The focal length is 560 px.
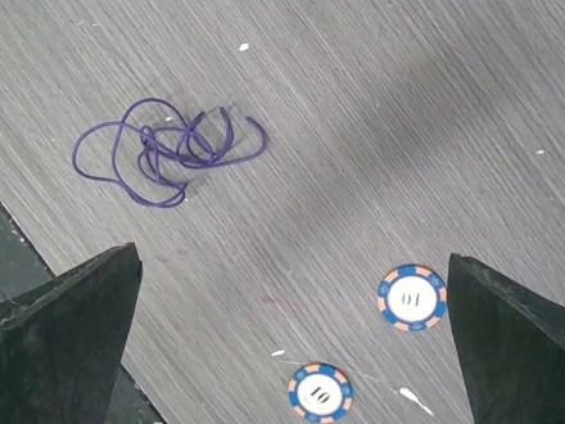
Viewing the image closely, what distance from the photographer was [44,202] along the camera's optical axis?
36.1 centimetres

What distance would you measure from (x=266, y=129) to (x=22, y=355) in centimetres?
24.5

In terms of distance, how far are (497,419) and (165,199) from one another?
26.6cm

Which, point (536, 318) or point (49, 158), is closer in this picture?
point (536, 318)

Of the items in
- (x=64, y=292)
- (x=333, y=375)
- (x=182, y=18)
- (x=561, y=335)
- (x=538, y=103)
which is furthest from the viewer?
(x=333, y=375)

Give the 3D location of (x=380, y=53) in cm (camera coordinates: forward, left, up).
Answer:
(30.1, -5.4, 8.7)

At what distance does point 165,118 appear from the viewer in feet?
1.095

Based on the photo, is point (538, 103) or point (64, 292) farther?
point (538, 103)

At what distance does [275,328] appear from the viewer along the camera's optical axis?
34.9 cm

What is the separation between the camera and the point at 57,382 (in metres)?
0.104

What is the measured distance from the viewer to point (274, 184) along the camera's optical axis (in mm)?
329

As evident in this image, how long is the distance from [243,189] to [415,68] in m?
0.121

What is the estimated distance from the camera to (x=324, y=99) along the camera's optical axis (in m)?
0.313

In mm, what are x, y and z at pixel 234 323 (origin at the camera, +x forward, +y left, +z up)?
(354, 30, -70)

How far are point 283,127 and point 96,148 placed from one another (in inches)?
4.65

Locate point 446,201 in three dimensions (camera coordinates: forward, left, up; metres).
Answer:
(0.312, -0.093, 0.006)

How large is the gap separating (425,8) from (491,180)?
100 mm

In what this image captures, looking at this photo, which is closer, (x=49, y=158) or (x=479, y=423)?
(x=479, y=423)

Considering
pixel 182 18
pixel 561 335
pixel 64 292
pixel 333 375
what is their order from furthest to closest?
pixel 333 375 > pixel 182 18 > pixel 64 292 > pixel 561 335

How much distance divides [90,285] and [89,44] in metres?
0.254

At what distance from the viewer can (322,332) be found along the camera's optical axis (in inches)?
13.52

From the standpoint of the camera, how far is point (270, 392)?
35.9cm

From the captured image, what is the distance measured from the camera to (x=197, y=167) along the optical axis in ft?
1.059
